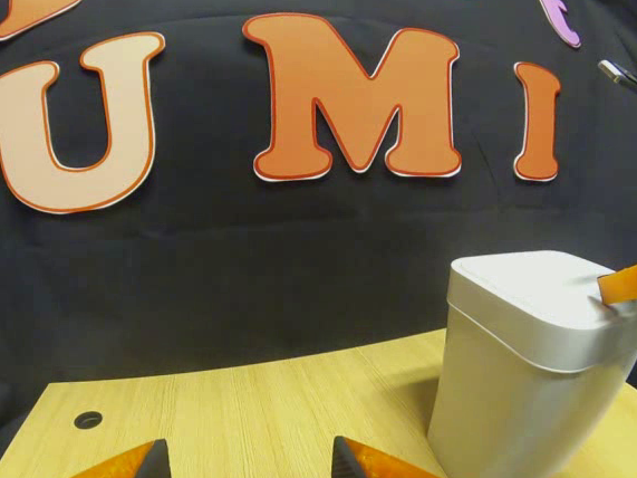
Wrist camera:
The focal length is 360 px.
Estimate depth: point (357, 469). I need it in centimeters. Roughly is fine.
10 cm
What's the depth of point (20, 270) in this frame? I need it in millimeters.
426 mm
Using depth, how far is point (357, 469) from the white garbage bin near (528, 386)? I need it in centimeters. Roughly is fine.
23 cm
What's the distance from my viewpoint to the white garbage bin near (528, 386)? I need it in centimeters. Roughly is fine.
25 cm
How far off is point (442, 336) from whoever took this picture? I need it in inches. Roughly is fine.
28 in
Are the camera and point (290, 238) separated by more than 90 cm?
No
